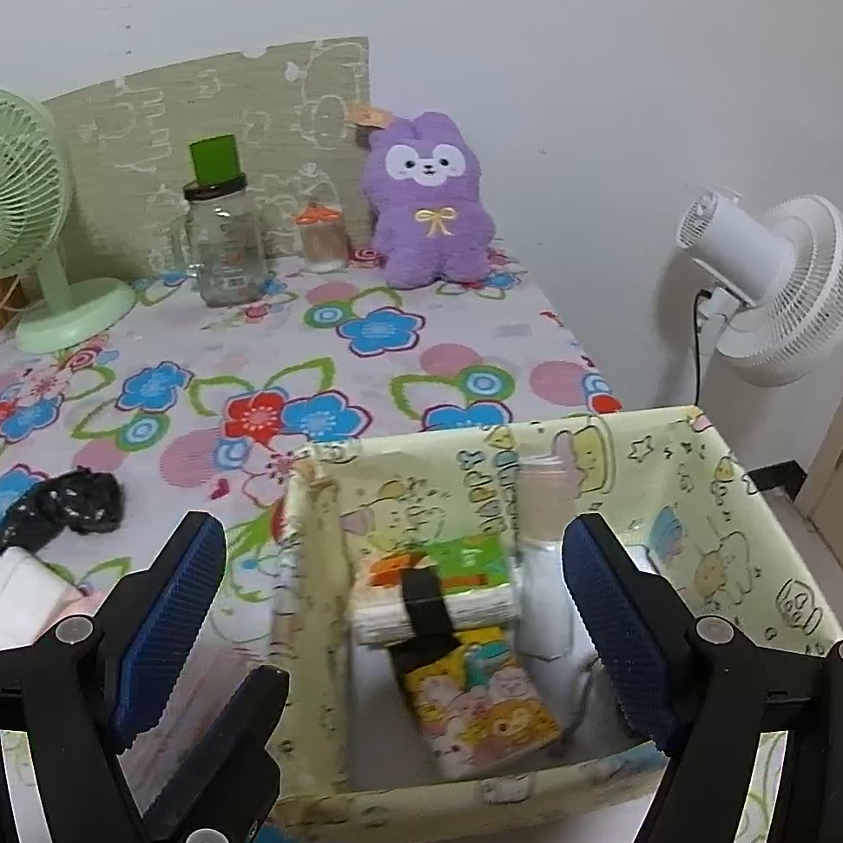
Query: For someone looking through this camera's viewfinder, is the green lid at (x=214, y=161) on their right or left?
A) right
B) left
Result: B
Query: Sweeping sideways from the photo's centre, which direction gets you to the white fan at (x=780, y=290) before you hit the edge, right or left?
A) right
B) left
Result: A
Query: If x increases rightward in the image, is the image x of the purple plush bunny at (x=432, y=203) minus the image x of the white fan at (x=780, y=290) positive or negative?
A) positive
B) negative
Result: B
